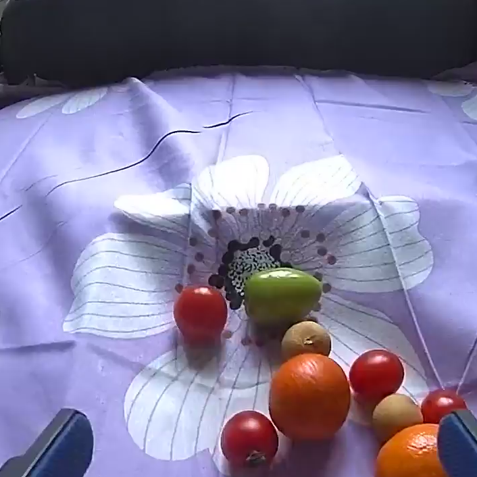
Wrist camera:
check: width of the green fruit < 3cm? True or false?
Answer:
false
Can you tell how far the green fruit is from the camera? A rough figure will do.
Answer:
Somewhere near 23cm.
